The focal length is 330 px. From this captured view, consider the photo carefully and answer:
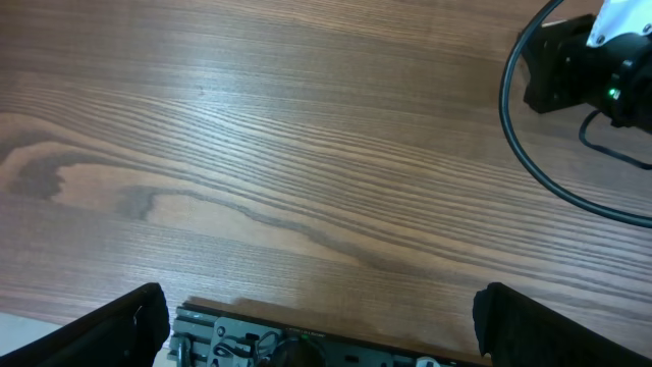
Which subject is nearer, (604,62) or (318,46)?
(604,62)

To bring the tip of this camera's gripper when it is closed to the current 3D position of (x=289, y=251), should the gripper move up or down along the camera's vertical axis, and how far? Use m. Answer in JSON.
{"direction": "down", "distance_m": 0.045}

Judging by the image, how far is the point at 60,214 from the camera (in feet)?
1.32

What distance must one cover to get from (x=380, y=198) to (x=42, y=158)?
0.42 meters

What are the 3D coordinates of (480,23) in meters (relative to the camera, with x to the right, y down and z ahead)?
(0.183, -0.191, 0.392)

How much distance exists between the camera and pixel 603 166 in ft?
1.24

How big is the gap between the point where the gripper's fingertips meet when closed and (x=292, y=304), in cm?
31.0

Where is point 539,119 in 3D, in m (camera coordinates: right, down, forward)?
(0.248, -0.075, 0.382)

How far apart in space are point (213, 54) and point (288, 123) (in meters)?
0.13

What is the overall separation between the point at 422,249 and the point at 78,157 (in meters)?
0.43

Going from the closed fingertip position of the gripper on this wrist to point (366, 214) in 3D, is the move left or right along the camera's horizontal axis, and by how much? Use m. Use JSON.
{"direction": "right", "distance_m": 0.047}

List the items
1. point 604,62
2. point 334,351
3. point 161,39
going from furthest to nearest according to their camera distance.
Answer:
point 161,39
point 334,351
point 604,62

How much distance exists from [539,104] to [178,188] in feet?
1.28

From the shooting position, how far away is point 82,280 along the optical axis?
0.40m

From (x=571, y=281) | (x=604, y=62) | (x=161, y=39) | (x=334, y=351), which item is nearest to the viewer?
(x=604, y=62)

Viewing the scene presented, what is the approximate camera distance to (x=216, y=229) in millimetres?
392

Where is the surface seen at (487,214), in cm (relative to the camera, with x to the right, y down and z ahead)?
(18.5, 3.5, 37.9)

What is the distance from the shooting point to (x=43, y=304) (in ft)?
1.31

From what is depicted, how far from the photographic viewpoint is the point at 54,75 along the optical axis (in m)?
0.41

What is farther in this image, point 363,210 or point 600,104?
point 363,210

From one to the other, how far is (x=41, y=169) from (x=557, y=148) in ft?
2.05

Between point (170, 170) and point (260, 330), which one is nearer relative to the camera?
point (260, 330)

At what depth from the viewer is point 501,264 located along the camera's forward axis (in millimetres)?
375

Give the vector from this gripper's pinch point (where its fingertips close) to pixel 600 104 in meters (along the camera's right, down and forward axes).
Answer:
(0.219, -0.097, 0.165)

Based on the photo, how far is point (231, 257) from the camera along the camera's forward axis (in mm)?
390

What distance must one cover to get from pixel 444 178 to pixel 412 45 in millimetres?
164

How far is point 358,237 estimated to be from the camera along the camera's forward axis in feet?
1.26
